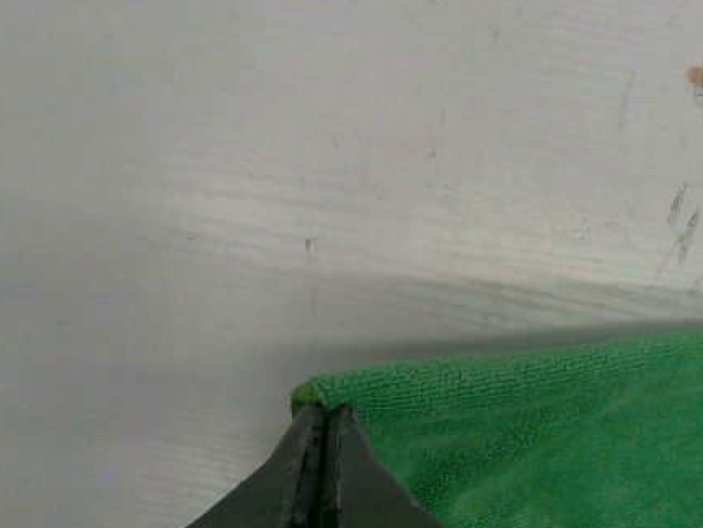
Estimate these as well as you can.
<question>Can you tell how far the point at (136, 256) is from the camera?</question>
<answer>around 20.1 cm</answer>
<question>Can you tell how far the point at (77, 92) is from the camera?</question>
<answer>around 20.2 cm</answer>
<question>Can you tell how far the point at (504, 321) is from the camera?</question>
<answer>around 20.5 cm</answer>
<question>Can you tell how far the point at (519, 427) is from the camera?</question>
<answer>around 19.2 cm</answer>
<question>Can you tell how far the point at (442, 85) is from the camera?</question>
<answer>around 20.6 cm</answer>
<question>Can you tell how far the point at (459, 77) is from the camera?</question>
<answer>around 20.7 cm</answer>
